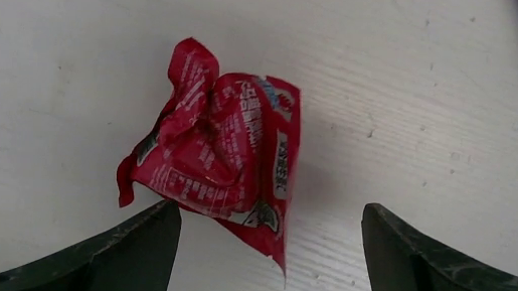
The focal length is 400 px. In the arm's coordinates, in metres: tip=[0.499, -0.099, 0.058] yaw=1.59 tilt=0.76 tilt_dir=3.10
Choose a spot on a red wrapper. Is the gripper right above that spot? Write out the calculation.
Red wrapper: pixel (215, 148)
Going straight down, the gripper lands at: (268, 207)
Error right in the image ≈ -0.020 m
Error up in the image ≈ 0.023 m
Image right, in the arm's axes = (cos(yaw), sin(yaw)) = (cos(1.59), sin(1.59)) = (-0.019, 1.000)
Image up, in the arm's axes = (-sin(yaw), cos(yaw)) = (-1.000, -0.019)
Move = error right × image right + error up × image up = -0.020 × (-0.019, 1.000) + 0.023 × (-1.000, -0.019) = (-0.023, -0.020) m
Target = tip + move = (0.499, -0.099) + (-0.023, -0.020) = (0.476, -0.119) m
Distance to move = √((-0.023)² + (-0.020)²) = 0.030 m
Lined up (within 0.02 m)? 0.030 ≥ 0.02, so no
